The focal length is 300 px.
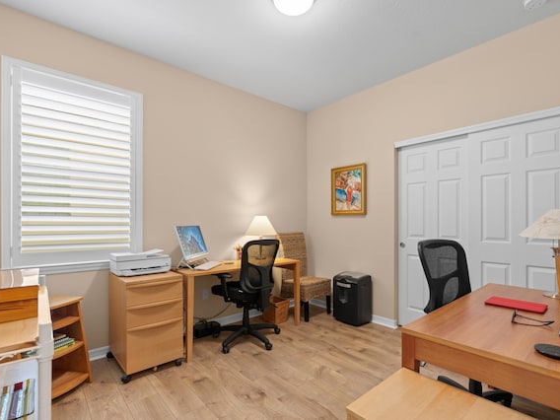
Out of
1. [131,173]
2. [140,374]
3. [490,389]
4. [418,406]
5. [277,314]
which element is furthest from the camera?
[277,314]

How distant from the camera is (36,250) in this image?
2.44 metres

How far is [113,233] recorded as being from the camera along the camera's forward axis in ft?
9.25

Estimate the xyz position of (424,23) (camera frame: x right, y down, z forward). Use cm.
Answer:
(116, -150, 239)

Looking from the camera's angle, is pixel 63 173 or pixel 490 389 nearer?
pixel 490 389

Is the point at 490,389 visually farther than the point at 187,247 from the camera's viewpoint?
No

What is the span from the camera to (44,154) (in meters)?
2.48

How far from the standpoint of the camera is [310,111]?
444 centimetres

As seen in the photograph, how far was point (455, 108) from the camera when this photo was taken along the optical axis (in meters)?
2.89

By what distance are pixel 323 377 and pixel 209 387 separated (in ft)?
2.83

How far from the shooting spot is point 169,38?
2.69 metres

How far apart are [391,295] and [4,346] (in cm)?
329

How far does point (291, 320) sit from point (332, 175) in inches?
76.7

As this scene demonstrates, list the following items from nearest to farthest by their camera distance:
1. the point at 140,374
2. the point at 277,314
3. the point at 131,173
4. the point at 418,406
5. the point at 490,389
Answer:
1. the point at 418,406
2. the point at 490,389
3. the point at 140,374
4. the point at 131,173
5. the point at 277,314

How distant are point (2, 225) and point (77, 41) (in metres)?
1.61

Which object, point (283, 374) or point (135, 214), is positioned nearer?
point (283, 374)

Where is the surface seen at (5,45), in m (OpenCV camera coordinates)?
(-2.05, -1.23, 2.32)

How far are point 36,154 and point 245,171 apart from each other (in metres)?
2.00

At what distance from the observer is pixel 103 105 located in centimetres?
278

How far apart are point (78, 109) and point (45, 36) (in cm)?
57

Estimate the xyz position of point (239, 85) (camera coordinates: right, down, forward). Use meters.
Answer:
(-0.48, -1.48, 3.59)

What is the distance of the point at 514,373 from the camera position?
0.98 metres

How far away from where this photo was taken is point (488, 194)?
269 centimetres
